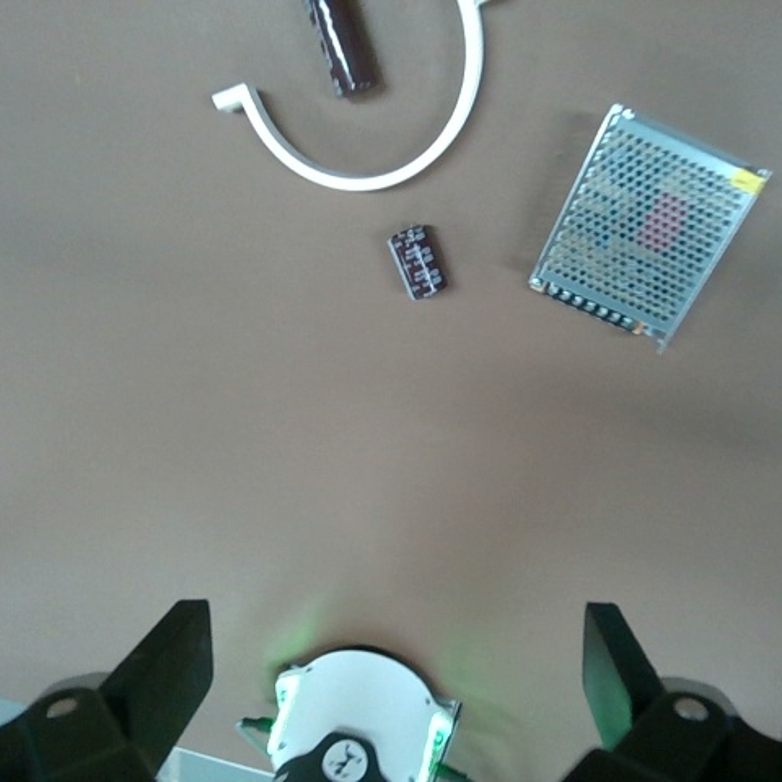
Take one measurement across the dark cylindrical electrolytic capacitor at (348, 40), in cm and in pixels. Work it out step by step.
Physical size ≈ 2.8 cm
Edges: (323, 49), (364, 35)
Size in the image = √((364 - 323)² + (49 - 35)²) = 43 px
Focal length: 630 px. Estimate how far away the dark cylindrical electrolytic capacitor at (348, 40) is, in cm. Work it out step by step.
Distance from the camera = focal length × physical size / size in the image = 630 × 2.8 / 43 = 41.0 cm
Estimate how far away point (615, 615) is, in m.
0.140
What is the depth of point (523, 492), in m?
0.537
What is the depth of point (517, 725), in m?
0.656
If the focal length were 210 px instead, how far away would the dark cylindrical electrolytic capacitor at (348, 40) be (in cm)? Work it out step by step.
Distance from the camera = focal length × physical size / size in the image = 210 × 2.8 / 43 = 13.7 cm
